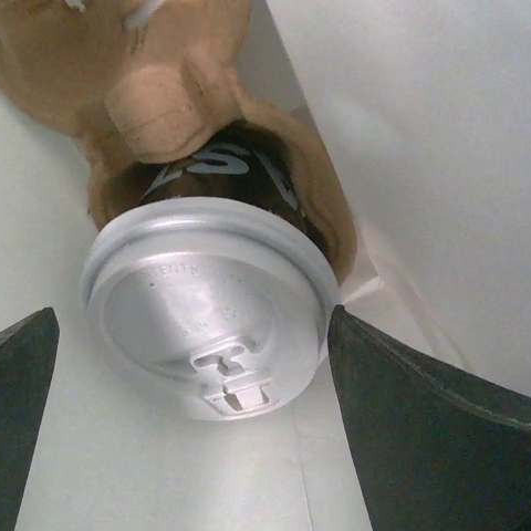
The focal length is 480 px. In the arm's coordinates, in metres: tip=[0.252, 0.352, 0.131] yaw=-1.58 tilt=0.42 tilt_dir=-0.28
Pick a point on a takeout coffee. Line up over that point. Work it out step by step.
Takeout coffee: at (211, 315)
Where the gripper would land: (189, 309)
Gap right in the image ≈ 0.007 m
Gap up in the image ≈ -0.003 m
Image right, in the arm's axes = (cos(yaw), sin(yaw)) = (cos(-1.58), sin(-1.58)) = (-0.009, -1.000)
Image up, in the arm's axes = (-sin(yaw), cos(yaw)) = (1.000, -0.009)
Move = gap right × image right + gap up × image up = 0.007 × (-0.009, -1.000) + (-0.003) × (1.000, -0.009) = (-0.003, -0.007) m
New position = tip + move = (0.252, 0.352) + (-0.003, -0.007) = (0.249, 0.345) m
Distance to move = √((-0.003)² + (-0.007)²) = 0.008 m
Lined up to begin with (within 0.02 m)? 0.008 < 0.02, so yes
